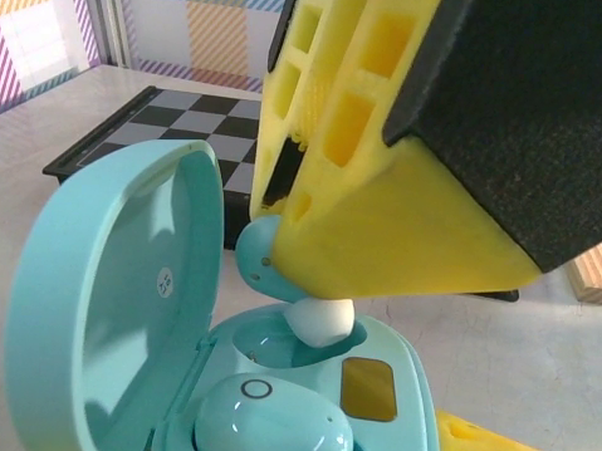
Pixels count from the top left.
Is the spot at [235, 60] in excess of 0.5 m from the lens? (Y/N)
Y
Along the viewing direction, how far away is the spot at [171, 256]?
0.089 m
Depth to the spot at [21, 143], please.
0.492 m
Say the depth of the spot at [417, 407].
0.072 m
